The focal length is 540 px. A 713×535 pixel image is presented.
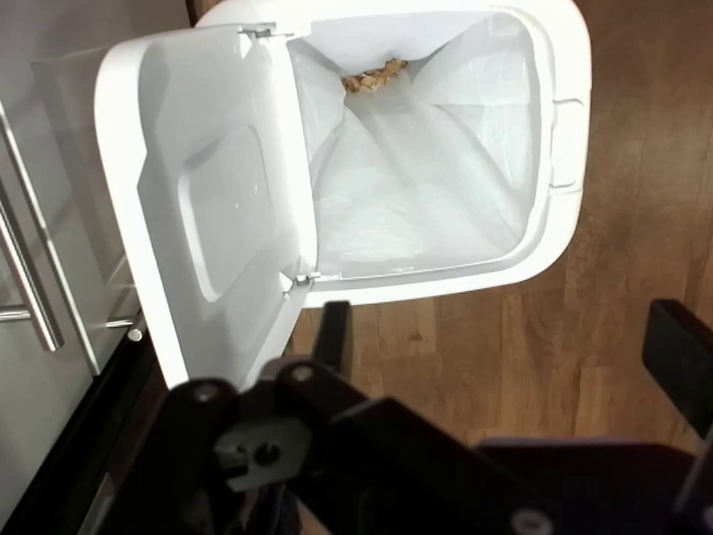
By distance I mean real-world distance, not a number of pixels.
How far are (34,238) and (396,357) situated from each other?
1.147 meters

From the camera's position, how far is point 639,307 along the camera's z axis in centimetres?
141.9

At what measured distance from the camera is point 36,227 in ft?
1.299

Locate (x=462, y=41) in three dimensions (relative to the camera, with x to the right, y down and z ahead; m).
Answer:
(0.134, -0.285, 0.680)

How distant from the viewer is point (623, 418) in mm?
1600

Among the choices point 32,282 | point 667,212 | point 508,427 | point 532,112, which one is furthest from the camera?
point 508,427

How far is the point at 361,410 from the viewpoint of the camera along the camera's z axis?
0.314 feet

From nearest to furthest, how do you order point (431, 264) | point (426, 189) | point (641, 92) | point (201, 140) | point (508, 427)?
point (201, 140)
point (431, 264)
point (426, 189)
point (641, 92)
point (508, 427)

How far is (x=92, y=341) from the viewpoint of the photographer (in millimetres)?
456

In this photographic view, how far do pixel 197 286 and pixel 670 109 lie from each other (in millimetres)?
1222

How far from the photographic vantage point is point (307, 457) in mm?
118

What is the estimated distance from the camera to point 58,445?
39.9 centimetres

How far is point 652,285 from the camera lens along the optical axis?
4.564 feet

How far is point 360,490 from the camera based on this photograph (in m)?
0.098

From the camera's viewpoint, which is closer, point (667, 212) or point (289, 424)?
point (289, 424)

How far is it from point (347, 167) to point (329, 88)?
11.3 centimetres

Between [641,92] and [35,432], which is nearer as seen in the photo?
[35,432]

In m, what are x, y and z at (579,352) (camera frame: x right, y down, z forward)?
(0.621, 0.237, 1.473)

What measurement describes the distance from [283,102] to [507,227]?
0.297 m

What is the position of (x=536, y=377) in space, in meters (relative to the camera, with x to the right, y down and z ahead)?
(0.511, 0.313, 1.508)

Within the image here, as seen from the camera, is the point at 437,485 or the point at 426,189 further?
the point at 426,189

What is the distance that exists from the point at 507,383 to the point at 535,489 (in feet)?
4.975

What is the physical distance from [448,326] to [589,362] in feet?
1.426
